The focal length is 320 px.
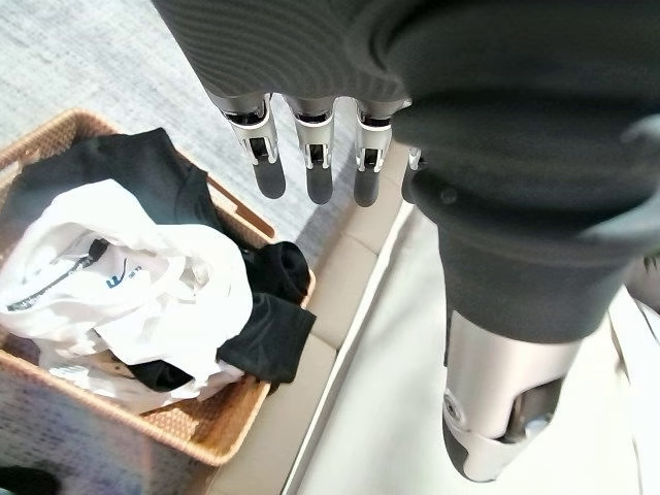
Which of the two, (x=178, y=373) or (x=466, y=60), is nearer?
(x=466, y=60)

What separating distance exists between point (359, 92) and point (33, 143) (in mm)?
468

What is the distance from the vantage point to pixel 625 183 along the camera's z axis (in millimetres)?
51

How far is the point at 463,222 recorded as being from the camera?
64 mm

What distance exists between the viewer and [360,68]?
0.230 feet

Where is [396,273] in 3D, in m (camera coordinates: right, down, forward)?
(0.105, 0.011, 0.550)

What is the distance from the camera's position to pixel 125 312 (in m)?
0.339

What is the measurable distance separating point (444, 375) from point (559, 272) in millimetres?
355

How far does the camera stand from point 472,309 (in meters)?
0.074

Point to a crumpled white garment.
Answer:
(125, 283)

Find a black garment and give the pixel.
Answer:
(263,309)

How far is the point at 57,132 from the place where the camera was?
0.388 m

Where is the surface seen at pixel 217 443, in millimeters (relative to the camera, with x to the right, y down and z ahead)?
(-140, 209, 383)

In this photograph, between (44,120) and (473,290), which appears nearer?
(473,290)

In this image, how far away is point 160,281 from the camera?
0.341m

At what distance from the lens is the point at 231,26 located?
0.068 metres

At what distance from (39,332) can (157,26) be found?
817 mm

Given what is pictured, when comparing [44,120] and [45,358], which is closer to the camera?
[45,358]

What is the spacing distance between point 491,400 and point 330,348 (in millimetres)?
415
